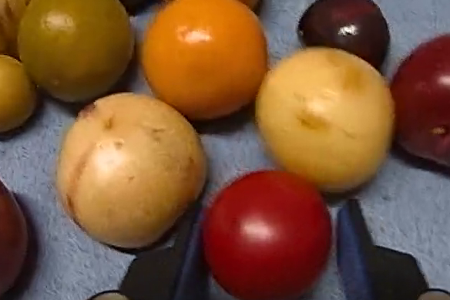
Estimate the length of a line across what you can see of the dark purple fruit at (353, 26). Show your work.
Real span ≈ 2.8 cm
Endpoints: (305, 10), (389, 38)
Span in pixels = √((389 - 305)² + (38 - 10)²) = 89 px
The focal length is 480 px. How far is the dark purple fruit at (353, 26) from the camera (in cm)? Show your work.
Distance from the camera = focal length × real span / span in pixels = 480 × 2.8 / 89 = 15.1 cm
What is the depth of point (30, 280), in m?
0.113
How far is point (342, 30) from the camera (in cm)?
14.0
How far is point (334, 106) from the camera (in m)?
0.111
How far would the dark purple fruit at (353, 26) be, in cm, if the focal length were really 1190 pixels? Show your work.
Distance from the camera = focal length × real span / span in pixels = 1190 × 2.8 / 89 = 37.4 cm
